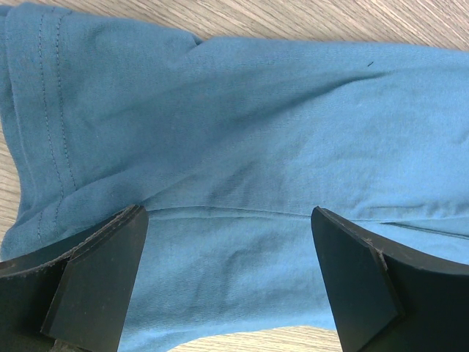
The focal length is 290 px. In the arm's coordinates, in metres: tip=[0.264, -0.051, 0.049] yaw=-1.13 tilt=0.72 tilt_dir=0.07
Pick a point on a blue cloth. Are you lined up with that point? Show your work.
Blue cloth: at (230, 135)
Spot straight below the gripper: (215, 197)
Gap right in the image ≈ 0.010 m
Gap up in the image ≈ 0.037 m
Image right, in the arm's axes = (cos(yaw), sin(yaw)) = (cos(-1.13), sin(-1.13)) = (0.427, -0.904)
Image up, in the arm's axes = (-sin(yaw), cos(yaw)) = (0.904, 0.427)
Move = gap right × image right + gap up × image up = 0.010 × (0.427, -0.904) + 0.037 × (0.904, 0.427) = (0.038, 0.007) m
Target = tip + move = (0.264, -0.051) + (0.038, 0.007) = (0.302, -0.044) m
Length of the move = √(0.038² + 0.007²) = 0.039 m
Lined up (within 0.02 m)? 0.039 ≥ 0.02, so no
